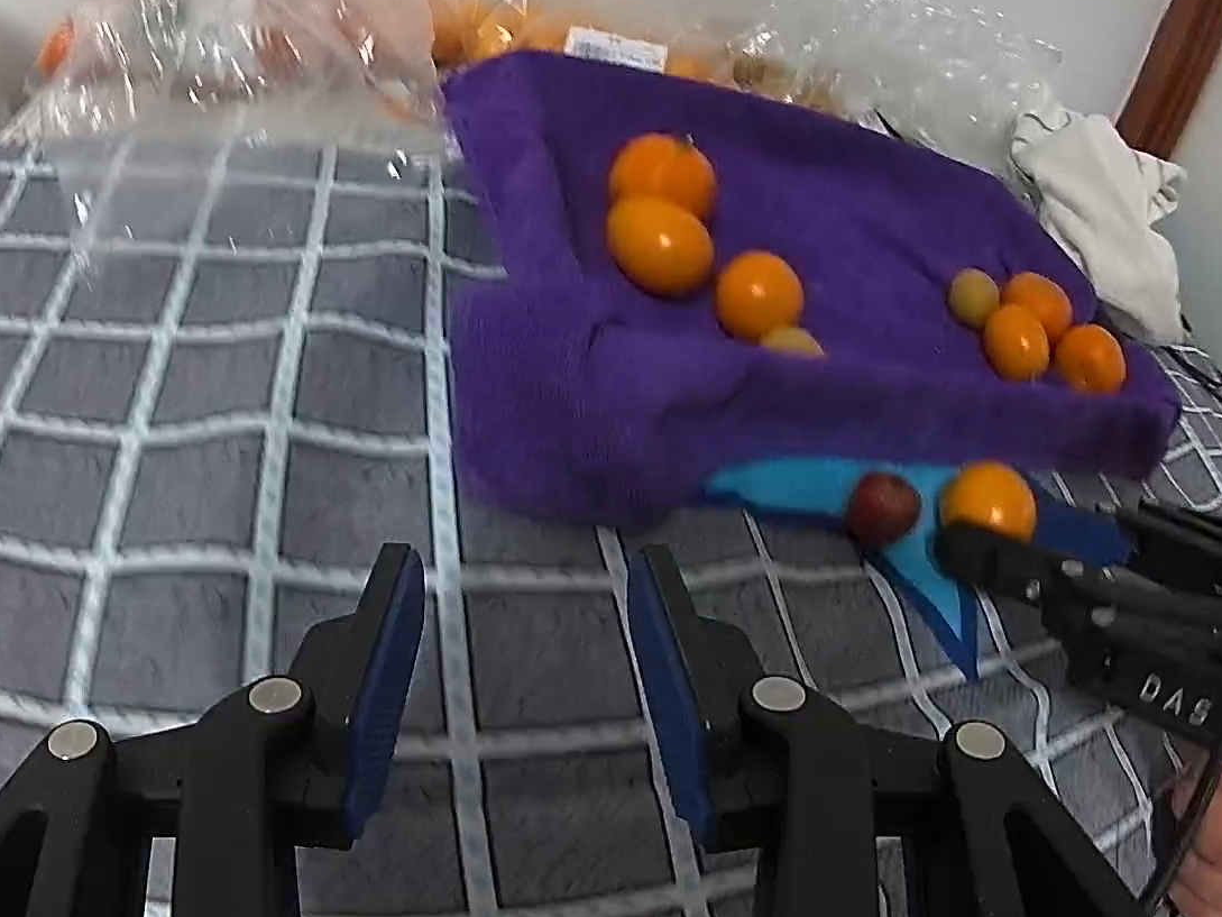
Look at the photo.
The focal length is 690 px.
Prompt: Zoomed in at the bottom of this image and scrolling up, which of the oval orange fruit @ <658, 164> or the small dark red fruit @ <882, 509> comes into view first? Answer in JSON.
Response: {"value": "the small dark red fruit"}

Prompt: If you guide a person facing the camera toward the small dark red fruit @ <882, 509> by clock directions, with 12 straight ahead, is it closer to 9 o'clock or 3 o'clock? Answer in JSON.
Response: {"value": "9 o'clock"}

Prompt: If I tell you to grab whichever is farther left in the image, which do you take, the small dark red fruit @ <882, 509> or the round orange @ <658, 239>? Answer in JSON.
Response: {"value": "the round orange"}

